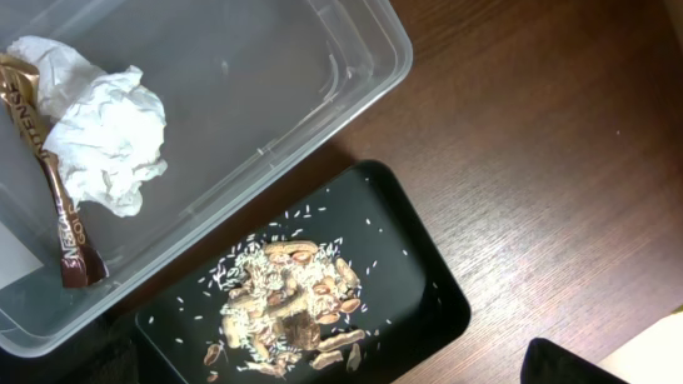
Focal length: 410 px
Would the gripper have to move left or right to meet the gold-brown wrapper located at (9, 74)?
left
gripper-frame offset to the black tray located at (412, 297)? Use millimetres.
right: 82 mm, down: 173 mm, forward: 255 mm
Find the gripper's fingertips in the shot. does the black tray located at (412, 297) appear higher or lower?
higher
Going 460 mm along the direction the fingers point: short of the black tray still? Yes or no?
no
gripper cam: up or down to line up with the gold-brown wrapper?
up
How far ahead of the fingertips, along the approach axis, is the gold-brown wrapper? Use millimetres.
about 210 mm
